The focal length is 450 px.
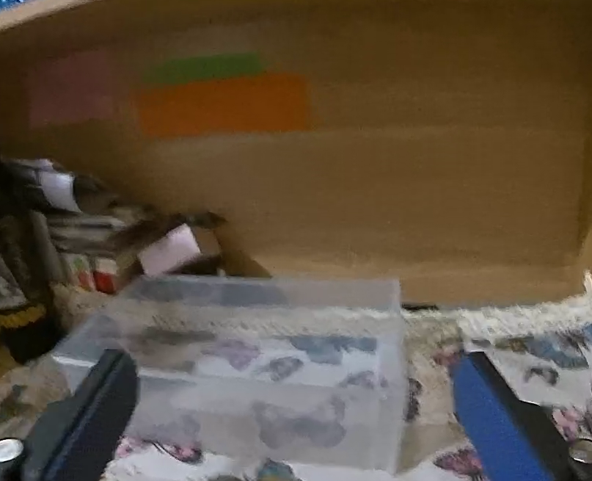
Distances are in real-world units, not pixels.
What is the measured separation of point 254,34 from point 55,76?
0.28 meters

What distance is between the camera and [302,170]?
500 millimetres

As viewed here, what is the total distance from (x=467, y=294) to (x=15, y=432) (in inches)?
19.55

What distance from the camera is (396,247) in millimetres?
510

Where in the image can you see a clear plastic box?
(262, 349)

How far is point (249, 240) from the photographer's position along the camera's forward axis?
1.766 ft

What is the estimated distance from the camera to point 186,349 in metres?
0.44

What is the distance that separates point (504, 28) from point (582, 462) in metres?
0.46

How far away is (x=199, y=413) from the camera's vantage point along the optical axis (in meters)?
0.29

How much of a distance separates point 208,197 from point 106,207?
0.12 m

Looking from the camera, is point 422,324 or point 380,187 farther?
point 380,187

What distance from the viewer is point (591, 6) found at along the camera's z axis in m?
0.33

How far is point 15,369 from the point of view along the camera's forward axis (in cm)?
40.7

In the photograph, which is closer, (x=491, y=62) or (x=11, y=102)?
(x=491, y=62)

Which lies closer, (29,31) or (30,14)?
(30,14)

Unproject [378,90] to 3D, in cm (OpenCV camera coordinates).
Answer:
(8.7, -15.8, 45.6)

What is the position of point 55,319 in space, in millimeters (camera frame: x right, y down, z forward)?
(-266, 88, 447)

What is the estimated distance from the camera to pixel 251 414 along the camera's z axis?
28.2 centimetres
